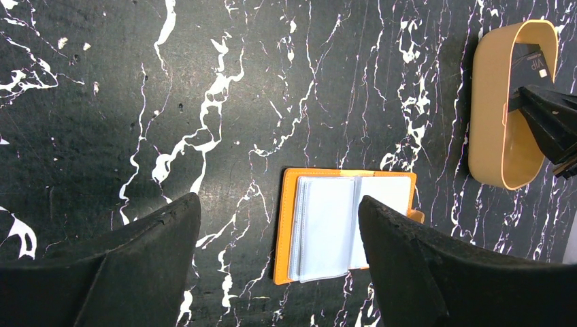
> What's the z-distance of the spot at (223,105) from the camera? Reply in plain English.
Along the camera's viewing axis, the spot at (223,105) is 8.6 inches out.
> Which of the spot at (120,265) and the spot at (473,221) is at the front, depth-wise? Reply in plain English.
In the comparison between the spot at (120,265) and the spot at (473,221), the closer to the camera is the spot at (120,265).
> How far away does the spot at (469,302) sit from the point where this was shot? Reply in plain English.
The camera sees the spot at (469,302) at a depth of 2.4 inches.
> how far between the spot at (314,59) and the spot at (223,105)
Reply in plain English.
The direct distance between the spot at (314,59) and the spot at (223,105) works out to 3.5 inches.
